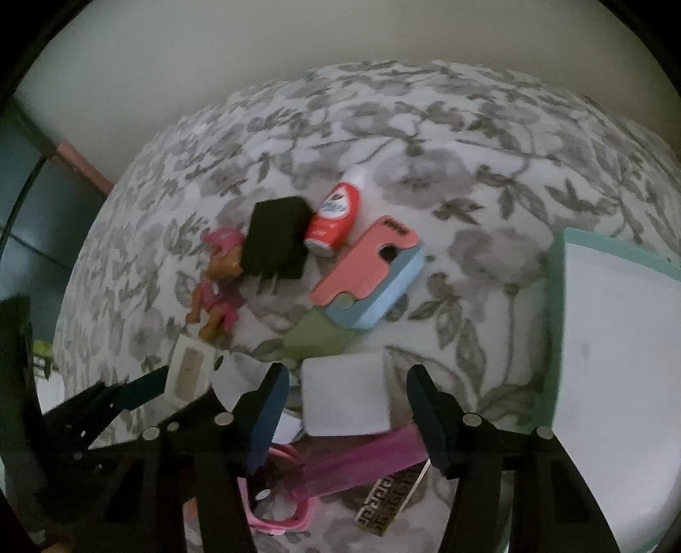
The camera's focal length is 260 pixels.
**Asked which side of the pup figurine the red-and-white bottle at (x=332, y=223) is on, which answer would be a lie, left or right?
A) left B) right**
A

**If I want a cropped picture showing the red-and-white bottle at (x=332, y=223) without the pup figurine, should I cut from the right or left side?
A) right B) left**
B

